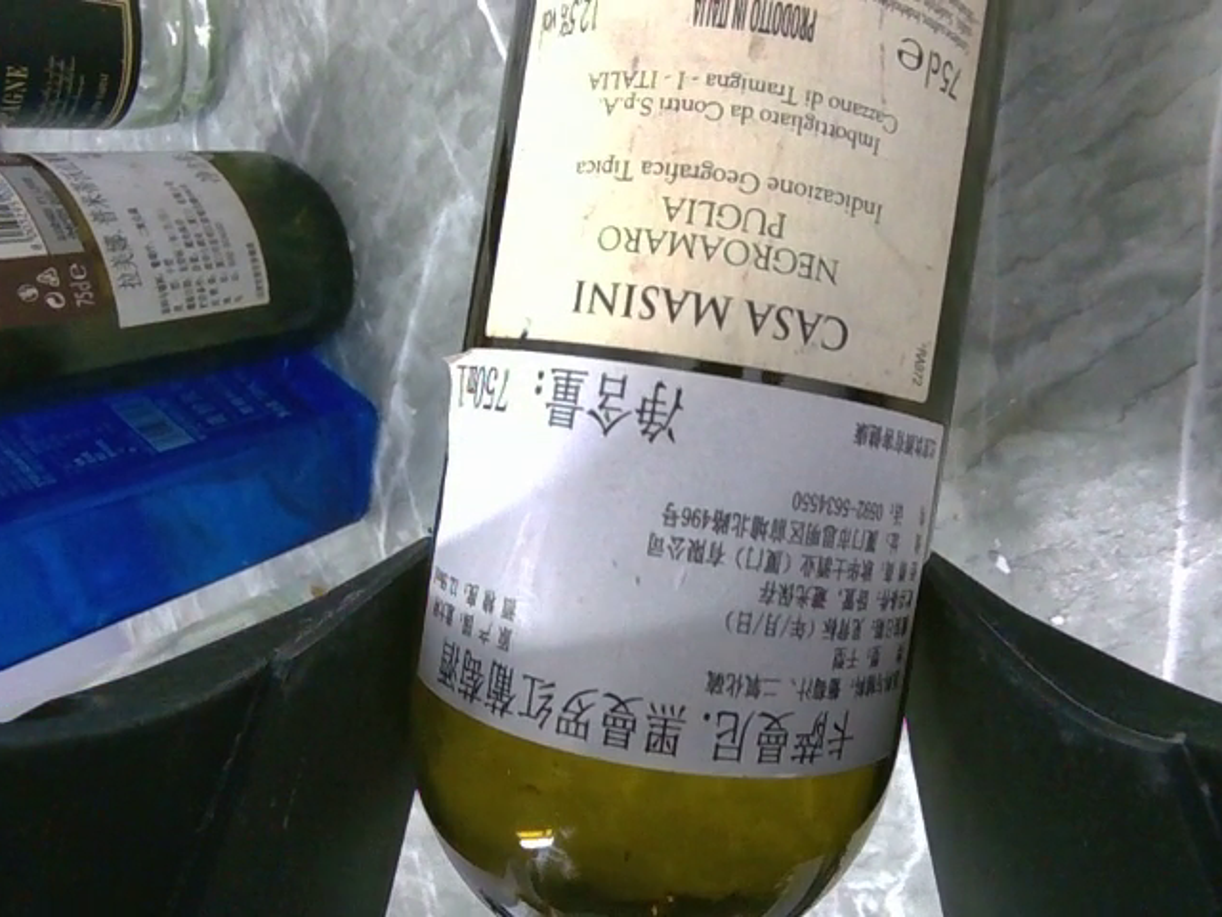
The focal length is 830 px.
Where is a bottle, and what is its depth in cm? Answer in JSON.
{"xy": [722, 383], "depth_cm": 9.5}
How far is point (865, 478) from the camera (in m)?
0.101
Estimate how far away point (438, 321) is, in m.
0.283
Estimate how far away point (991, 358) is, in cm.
18.5
